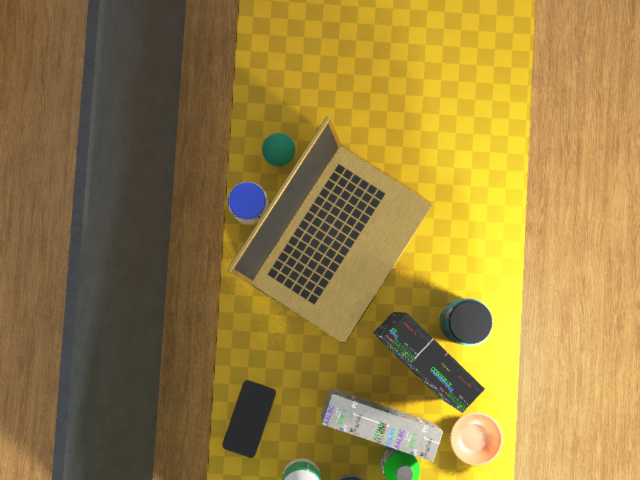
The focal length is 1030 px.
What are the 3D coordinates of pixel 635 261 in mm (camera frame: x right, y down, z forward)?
(920, 63, 2997)

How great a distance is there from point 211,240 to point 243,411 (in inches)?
40.53

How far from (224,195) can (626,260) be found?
118.6cm

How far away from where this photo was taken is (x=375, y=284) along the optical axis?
2041 mm

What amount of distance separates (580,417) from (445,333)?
1.136 meters

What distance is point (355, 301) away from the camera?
203.8cm

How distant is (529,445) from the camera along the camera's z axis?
295.6 cm

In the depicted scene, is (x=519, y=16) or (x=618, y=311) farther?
(x=618, y=311)

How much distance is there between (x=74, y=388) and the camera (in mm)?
1843

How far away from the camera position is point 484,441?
2031 mm

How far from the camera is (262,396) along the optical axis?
2026 mm

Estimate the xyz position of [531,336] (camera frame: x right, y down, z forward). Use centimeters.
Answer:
(61.2, 27.9, 297.8)

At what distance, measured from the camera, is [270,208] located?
1.848 m

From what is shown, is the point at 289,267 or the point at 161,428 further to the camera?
the point at 161,428

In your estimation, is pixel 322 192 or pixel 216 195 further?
pixel 216 195

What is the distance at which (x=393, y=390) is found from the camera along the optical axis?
2.039 meters

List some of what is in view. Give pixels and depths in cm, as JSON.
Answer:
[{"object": "bowl", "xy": [476, 438], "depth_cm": 203.1}, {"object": "jar", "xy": [248, 202], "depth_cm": 196.0}]

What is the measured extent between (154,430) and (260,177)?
113.0 centimetres
